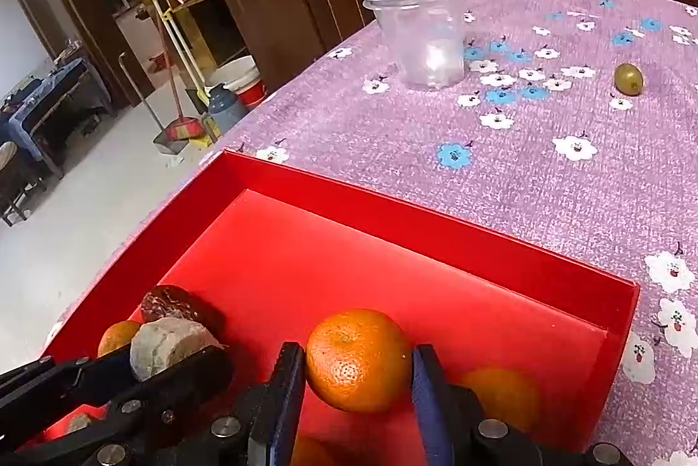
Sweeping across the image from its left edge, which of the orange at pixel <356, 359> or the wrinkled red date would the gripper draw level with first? The wrinkled red date
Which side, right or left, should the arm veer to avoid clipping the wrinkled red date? Right
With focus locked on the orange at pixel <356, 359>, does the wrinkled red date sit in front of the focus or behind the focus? Behind the focus
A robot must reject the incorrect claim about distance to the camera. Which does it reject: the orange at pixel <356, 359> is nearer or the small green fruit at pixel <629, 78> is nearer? The small green fruit is nearer
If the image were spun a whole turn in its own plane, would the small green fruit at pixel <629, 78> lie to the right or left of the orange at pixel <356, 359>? Right
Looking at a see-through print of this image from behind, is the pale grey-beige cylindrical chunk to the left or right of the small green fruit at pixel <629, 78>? Right
